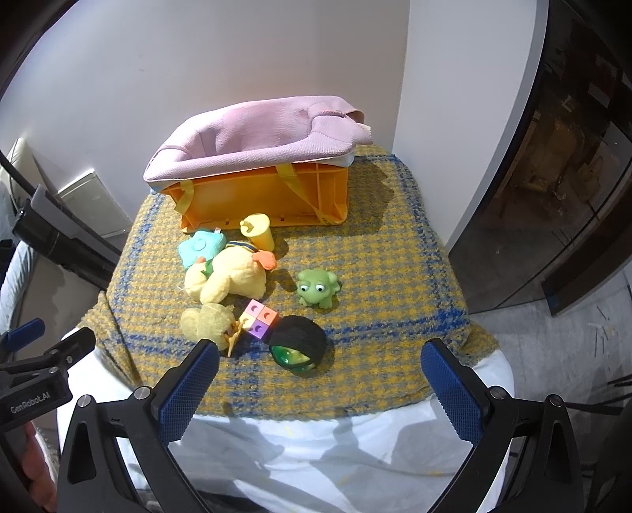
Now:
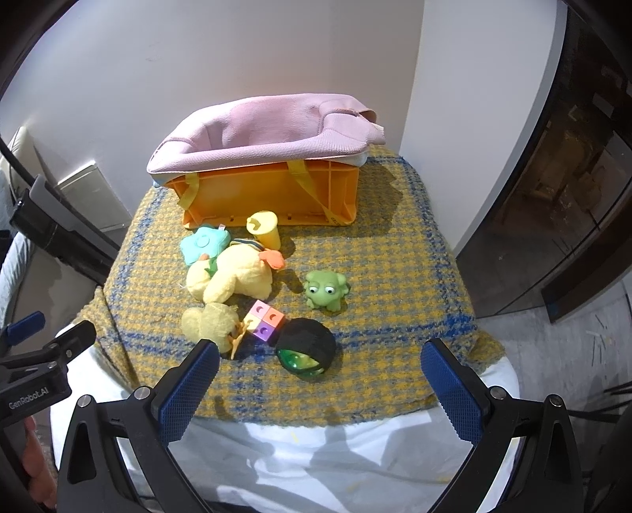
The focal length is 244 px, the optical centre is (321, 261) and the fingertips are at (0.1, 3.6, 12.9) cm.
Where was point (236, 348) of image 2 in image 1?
[232, 346]
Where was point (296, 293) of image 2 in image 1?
[289, 292]
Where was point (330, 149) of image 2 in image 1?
[315, 152]
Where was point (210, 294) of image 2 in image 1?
[206, 295]
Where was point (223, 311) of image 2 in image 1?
[219, 311]
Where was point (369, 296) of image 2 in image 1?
[359, 293]
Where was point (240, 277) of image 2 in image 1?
[234, 278]
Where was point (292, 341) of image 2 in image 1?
[283, 337]
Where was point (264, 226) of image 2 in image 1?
[257, 228]
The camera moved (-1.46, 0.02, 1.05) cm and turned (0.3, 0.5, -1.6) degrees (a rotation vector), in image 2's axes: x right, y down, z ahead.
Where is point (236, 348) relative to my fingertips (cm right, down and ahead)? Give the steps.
Same point in image 1: (232, 346)
Lens distortion: small
With the camera's turn undone = (232, 346) rotated by (-0.3, -0.5, 1.6) degrees = (227, 345)
Shift in x = 227 - 236 = -9 px, too small to triangulate
Depth by eye ≈ 26.0 cm
Right of the camera ≈ -9.9 cm
Down from the camera ≈ 10.1 cm
From the fingertips = (right, down, depth) - fingertips = (-9.9, 10.1, 26.0) - (0.1, 3.6, 12.9) = (-10.0, 6.5, 13.1) cm
Between the fingers? no
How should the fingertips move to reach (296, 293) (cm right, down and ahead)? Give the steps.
Same point in image 1: (289, 292)
Lens distortion: small
With the camera's turn undone = (289, 292) rotated by (-0.3, -0.5, 1.6) degrees = (286, 292)
Shift in x = 286 - 296 = -10 px
Pixels from centre = 286 - 321 = -35 px
Depth = (focal length × move right - pixels from centre × move ahead) / shift = (244 × (-1.46) - (-35) × 1.05) / (-10) = (-356.24 - (-36.75)) / (-10) = -319.49 / (-10) = 31.9 cm
Right of the camera = (x - centre x) × depth / focal length = (296 - 321) × 31.9 / 244 = -3.3 cm
Down from the camera = (y - centre y) × depth / focal length = (293 - 261) × 31.9 / 244 = 4.2 cm
From the fingertips = (right, down, depth) - fingertips = (-3.3, 4.2, 31.9) - (0.1, 3.6, 12.9) = (-3.4, 0.6, 19.0) cm
Between the fingers? no
